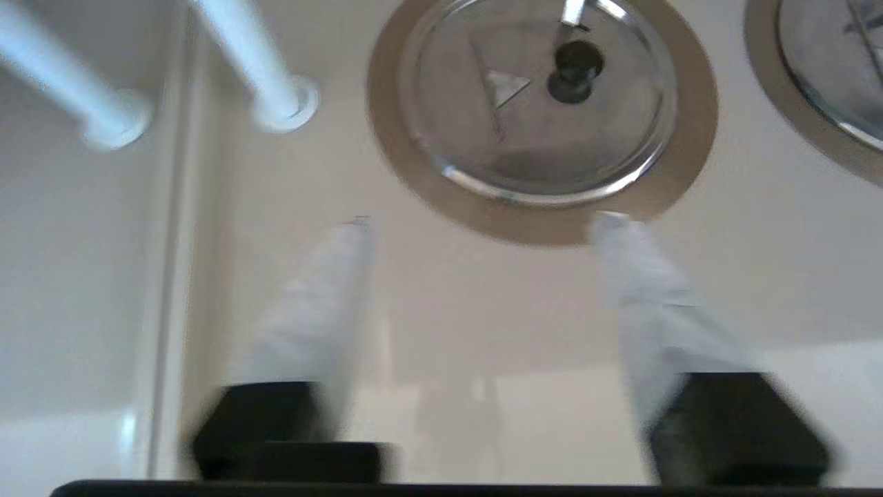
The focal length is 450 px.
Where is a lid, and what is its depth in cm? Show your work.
Position in the image: (538, 97)
Edges: (401, 102), (676, 102)
Size in the image = 676 - 401 = 275 px
Real size: about 23.9 cm
Depth = focal length * real size / size in the image = 450 * 23.9 / 275 = 39.1 cm
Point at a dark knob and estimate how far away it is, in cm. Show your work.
Position in the image: (577, 54)
Edges: (567, 103), (584, 41)
Size in the image = sqrt((584 - 567)^2 + (103 - 41)^2) = 64 px
Real size: about 5.9 cm
Depth = focal length * real size / size in the image = 450 * 5.9 / 64 = 41.5 cm
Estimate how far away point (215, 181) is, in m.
0.374
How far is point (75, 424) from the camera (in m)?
0.309
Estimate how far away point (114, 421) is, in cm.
31.0
